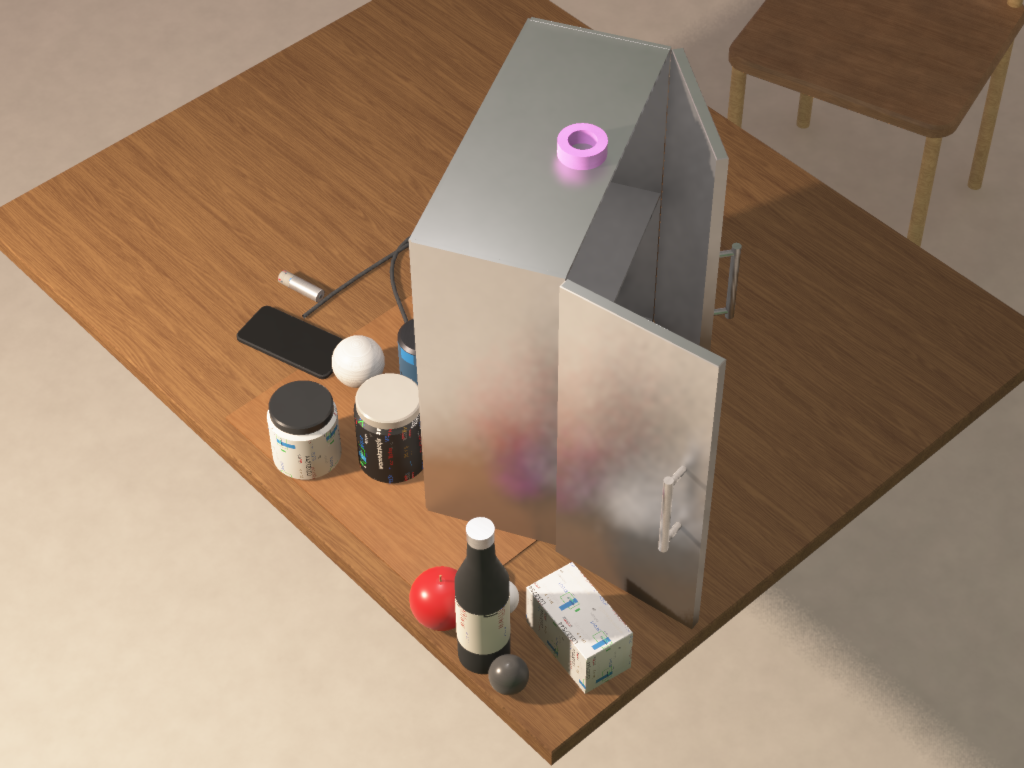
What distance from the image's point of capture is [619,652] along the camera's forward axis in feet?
7.396

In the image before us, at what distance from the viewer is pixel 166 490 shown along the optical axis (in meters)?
3.611

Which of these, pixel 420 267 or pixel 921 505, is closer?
pixel 420 267

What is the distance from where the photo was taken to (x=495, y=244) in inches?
82.74

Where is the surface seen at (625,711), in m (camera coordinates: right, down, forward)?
(0.184, 0.532, 3.300)

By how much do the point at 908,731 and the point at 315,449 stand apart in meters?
1.304

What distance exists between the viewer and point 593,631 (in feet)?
7.362

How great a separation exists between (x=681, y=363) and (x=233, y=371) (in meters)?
0.781

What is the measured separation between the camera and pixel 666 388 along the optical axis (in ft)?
6.759

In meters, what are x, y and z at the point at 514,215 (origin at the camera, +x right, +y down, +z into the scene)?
(0.003, -0.177, 2.130)

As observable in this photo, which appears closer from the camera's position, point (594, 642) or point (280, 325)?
point (594, 642)

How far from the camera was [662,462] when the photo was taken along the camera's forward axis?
2.147 metres

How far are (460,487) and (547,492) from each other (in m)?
0.113

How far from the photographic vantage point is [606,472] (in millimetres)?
2224

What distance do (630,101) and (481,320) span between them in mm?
309

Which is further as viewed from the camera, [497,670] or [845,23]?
[845,23]

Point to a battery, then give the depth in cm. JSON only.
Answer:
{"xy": [301, 286], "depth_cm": 267.4}

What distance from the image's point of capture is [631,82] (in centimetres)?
227.1
